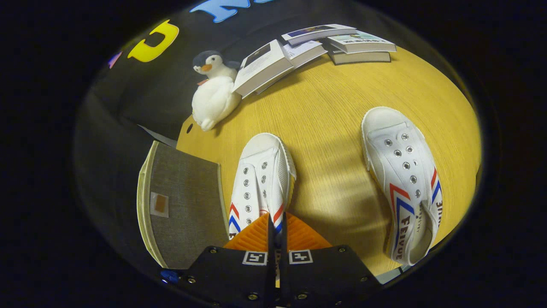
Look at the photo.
Please tell me the depth of the storage box at (186,205) as seen from the camera. Measure in cm.
19.7 cm
Estimate the extra distance from the camera to the spot at pixel (256,117) compared with the spot at pixel (213,214). Measure in cm.
8.3 cm
So how far away from us is the spot at pixel (202,250) in this picture? Measure in cm.
17.0 cm
How far off is the spot at pixel (193,223) from whoever took this picture? Measure in cm.
18.9 cm
Pick the nearer of the spot at pixel (361,147) and the spot at pixel (243,73).
The spot at pixel (361,147)
What's the depth to the spot at pixel (333,192)? Measure in cm.
19.1 cm
